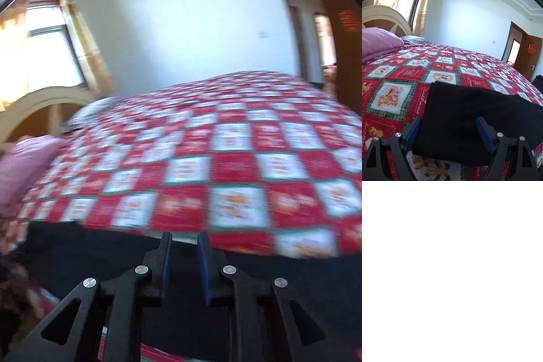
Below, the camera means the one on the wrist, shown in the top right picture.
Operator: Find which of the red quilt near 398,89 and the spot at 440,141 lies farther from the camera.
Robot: Probably the red quilt near 398,89.
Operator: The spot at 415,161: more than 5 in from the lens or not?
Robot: No.
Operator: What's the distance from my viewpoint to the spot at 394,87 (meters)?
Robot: The camera is 0.151 m from the spot at 394,87.
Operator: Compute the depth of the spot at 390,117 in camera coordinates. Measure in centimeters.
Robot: I'd say 10.4 cm.
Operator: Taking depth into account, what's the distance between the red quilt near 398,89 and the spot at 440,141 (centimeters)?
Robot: I'd say 13.3 cm.
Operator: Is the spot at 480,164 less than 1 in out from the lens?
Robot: No.
